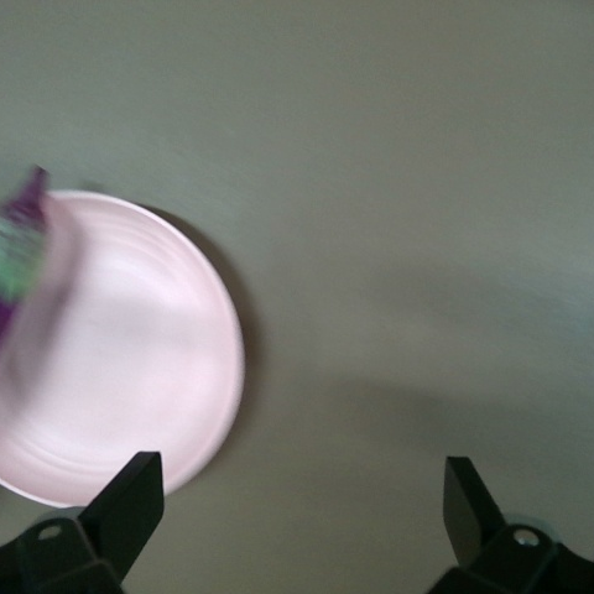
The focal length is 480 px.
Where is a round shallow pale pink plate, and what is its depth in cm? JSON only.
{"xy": [120, 364], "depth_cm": 31.3}
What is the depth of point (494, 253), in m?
0.308
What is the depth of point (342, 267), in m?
0.310
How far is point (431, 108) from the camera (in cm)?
30.0
